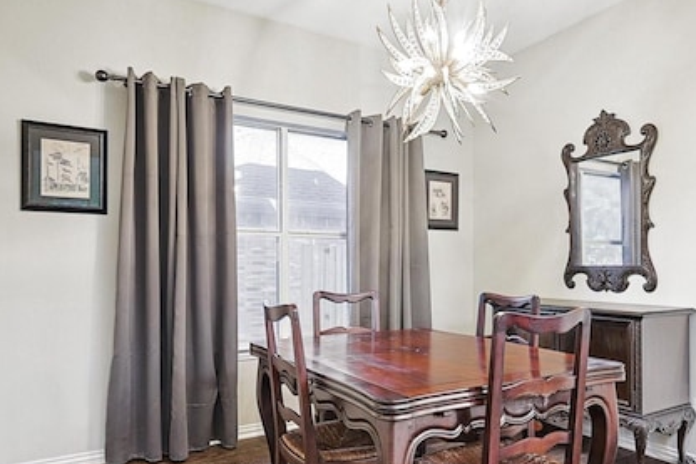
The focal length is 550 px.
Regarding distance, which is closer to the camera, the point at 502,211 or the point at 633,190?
the point at 633,190

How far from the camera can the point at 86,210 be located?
318 centimetres

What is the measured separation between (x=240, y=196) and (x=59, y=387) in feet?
4.88

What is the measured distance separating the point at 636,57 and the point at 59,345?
3664 millimetres

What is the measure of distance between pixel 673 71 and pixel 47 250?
140 inches

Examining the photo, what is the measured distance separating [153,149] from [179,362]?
1.18 meters

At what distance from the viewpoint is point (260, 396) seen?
2.43m

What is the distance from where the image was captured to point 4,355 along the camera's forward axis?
2.97m

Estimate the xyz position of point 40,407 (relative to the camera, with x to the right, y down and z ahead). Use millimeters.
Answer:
(-1618, 939, 3044)

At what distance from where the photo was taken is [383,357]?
215 centimetres

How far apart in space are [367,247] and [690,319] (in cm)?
201

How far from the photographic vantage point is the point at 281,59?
3.79 m

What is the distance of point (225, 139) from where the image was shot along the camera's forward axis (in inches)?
135

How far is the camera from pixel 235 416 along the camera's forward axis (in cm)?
330

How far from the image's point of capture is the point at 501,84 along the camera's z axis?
2424 millimetres

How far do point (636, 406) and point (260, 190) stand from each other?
258 cm

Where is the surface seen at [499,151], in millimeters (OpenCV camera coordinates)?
(1184, -620, 4235)

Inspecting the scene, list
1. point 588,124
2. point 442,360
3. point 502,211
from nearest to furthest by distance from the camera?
point 442,360
point 588,124
point 502,211

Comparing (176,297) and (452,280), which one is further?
(452,280)

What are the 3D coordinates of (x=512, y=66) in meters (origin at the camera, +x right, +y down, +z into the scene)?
(1.27, -1.26, 4.20)

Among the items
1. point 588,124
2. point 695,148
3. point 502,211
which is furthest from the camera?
point 502,211

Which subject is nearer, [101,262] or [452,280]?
[101,262]

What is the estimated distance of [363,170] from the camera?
12.7 ft
